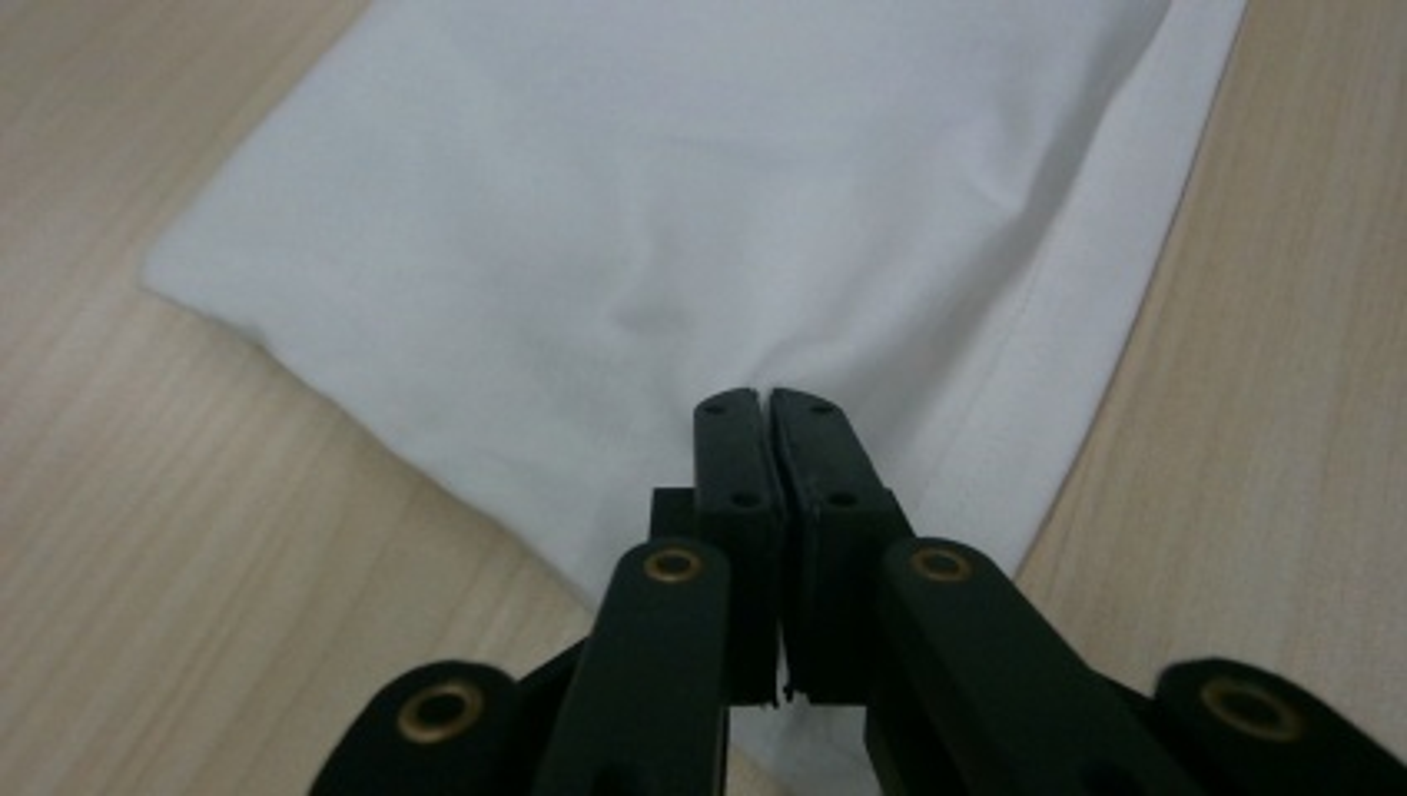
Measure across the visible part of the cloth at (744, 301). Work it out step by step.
True size ≈ 19.6 cm
Edge pixels: (177, 301), (1139, 301)
Apparent size = 1139 - 177 = 962 px
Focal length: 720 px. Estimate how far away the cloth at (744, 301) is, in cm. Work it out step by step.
Distance from the camera = focal length · true size / apparent size = 720 · 19.6 / 962 = 14.7 cm
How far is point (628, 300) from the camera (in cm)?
14.4
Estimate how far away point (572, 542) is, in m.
0.12
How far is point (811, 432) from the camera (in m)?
0.09
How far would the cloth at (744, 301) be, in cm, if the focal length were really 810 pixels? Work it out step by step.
Distance from the camera = focal length · true size / apparent size = 810 · 19.6 / 962 = 16.5 cm
